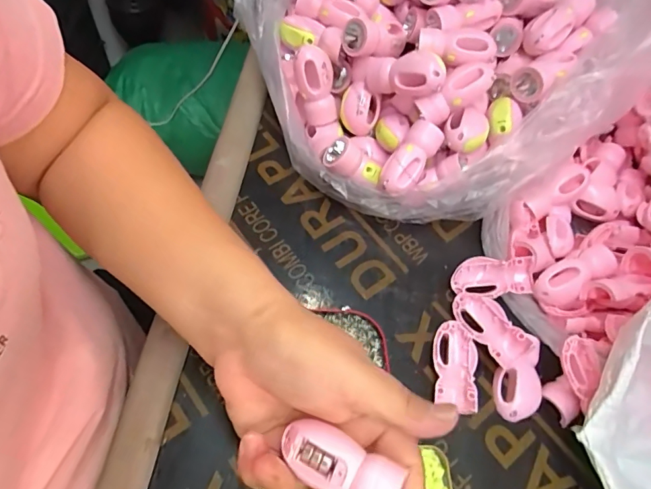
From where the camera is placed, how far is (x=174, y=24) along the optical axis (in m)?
1.356

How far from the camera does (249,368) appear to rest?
9.39 inches

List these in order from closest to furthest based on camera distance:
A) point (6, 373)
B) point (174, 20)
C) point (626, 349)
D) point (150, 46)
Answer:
point (6, 373) → point (626, 349) → point (150, 46) → point (174, 20)

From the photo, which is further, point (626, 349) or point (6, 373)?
point (626, 349)

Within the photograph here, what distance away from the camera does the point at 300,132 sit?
0.403 meters

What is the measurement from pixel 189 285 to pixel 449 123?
0.259m

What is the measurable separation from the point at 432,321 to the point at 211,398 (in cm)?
18.6

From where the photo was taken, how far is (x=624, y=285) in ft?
1.152

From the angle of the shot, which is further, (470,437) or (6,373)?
(470,437)

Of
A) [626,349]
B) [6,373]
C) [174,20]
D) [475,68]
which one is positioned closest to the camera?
[6,373]

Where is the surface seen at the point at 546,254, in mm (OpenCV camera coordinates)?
(188, 9, 380)

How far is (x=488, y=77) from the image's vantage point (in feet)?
1.204

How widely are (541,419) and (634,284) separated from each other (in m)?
0.129

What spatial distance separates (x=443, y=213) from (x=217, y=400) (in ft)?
0.791

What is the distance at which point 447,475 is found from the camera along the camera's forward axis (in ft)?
1.015

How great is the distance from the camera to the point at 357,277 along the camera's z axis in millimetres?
381

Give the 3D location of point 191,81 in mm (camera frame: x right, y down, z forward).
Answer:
(-312, -380, 1042)

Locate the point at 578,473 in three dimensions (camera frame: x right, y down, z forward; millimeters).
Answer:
(184, 166, 324)

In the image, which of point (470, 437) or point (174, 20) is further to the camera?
point (174, 20)

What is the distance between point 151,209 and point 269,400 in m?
0.138

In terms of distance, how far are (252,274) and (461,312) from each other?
19.3 cm

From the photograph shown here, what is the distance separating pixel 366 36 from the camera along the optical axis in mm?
380

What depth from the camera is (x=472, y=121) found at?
383 mm
